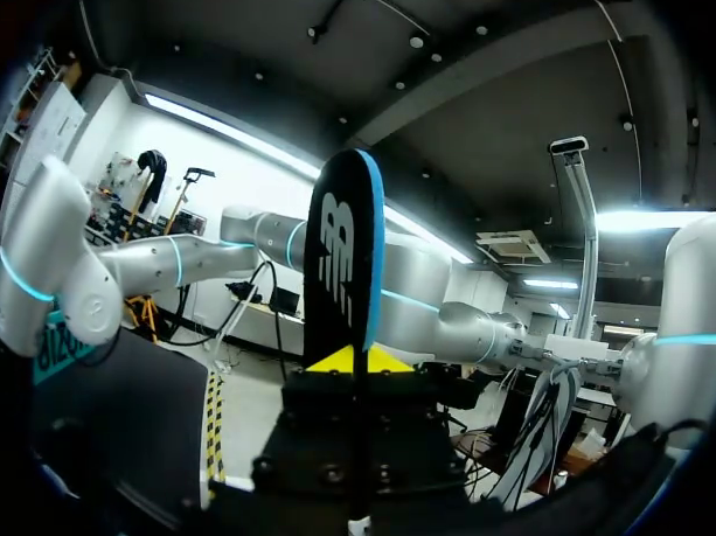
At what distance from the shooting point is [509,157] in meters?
2.306

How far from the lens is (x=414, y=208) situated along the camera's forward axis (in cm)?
348.5

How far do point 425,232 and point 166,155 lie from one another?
388.1cm

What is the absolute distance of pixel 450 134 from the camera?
2426 millimetres

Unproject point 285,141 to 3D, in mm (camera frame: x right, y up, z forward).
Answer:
(-905, 1564, 2687)

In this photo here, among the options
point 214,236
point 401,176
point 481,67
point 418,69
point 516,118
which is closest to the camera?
point 481,67

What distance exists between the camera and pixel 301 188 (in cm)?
312.6

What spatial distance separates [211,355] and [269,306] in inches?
36.38

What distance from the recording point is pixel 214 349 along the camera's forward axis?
2479 millimetres

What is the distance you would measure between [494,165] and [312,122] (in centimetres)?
242.9

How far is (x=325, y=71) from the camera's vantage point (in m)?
2.015

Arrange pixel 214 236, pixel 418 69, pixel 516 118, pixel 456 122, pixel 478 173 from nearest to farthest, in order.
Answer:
pixel 418 69 → pixel 516 118 → pixel 456 122 → pixel 214 236 → pixel 478 173

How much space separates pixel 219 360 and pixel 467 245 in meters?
4.010

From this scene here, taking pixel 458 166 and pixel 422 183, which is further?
pixel 422 183

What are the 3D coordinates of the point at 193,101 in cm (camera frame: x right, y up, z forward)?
(-214.6, 213.6, 208.8)

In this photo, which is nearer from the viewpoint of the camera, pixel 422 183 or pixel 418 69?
pixel 418 69

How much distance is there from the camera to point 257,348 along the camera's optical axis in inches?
118.43

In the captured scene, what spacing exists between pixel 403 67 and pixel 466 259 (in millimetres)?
3335

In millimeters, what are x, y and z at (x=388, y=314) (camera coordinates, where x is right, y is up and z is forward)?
(41, -62, 324)

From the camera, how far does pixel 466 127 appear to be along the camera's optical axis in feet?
7.262

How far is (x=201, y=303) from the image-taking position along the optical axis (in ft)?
8.426

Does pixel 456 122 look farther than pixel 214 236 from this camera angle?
No

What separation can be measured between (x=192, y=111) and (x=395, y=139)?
2726mm
